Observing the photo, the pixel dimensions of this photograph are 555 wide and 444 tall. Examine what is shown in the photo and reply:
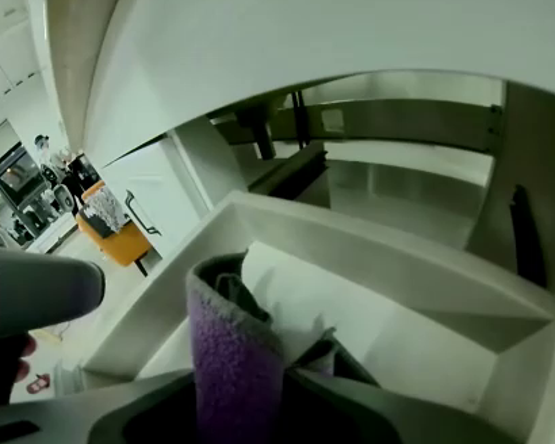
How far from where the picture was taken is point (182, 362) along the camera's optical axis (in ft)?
0.449

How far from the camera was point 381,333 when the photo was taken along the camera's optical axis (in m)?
0.119

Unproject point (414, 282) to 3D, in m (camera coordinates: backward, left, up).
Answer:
(-0.107, -0.081, -0.031)

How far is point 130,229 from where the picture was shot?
0.891m

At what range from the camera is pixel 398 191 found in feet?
1.697

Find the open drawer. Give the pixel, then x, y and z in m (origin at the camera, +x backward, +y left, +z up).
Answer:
(421, 325), at (-0.113, -0.099, -0.063)

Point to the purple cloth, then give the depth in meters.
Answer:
(232,385), 0.055 meters

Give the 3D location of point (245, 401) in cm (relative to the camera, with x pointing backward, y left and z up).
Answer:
(-5.4, 1.0, -6.3)

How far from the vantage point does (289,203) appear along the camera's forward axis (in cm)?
15.4

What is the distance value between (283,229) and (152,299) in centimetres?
12.5

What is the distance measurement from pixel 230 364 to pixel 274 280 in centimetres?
11.8

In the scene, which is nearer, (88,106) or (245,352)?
(245,352)

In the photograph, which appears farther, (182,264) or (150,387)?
(182,264)

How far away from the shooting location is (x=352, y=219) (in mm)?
123

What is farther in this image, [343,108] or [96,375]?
[343,108]

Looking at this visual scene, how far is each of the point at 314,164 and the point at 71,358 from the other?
160.7 centimetres

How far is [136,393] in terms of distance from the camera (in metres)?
0.048

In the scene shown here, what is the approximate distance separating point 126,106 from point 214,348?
0.643 ft

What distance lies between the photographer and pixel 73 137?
294 mm
